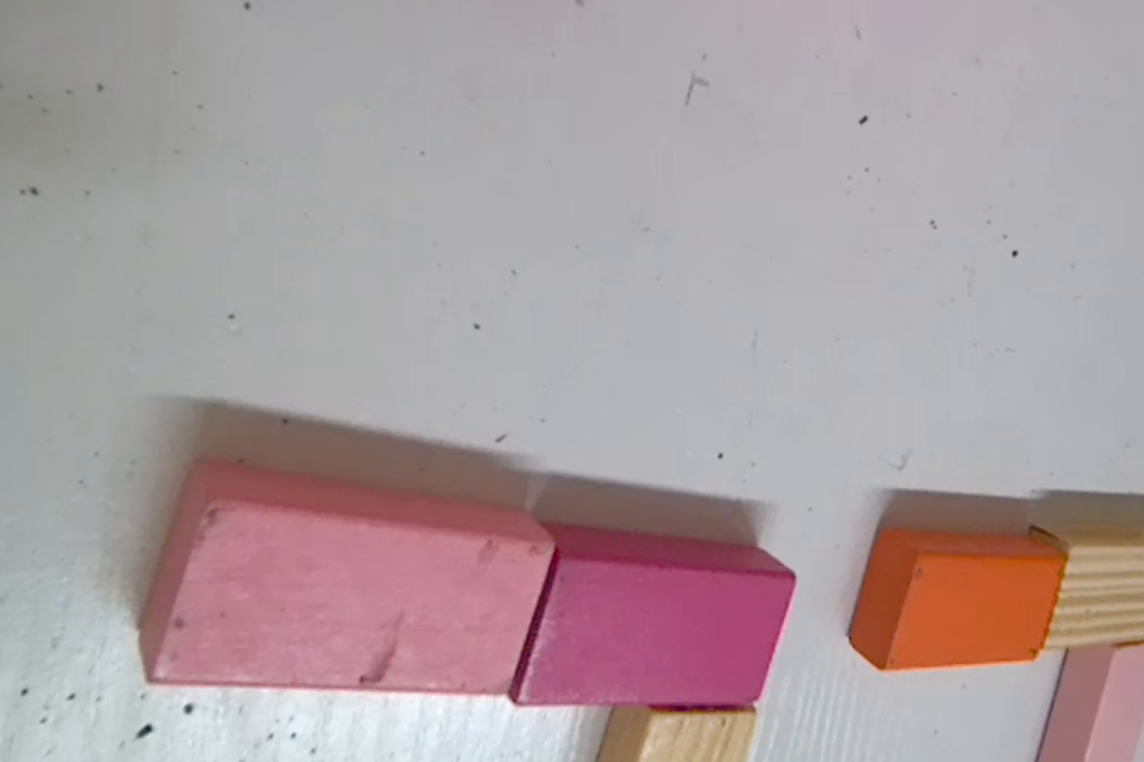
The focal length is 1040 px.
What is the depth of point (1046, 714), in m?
0.318
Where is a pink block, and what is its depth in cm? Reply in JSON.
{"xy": [315, 580], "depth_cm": 16.4}
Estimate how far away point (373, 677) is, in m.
0.173
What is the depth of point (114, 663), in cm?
16.5
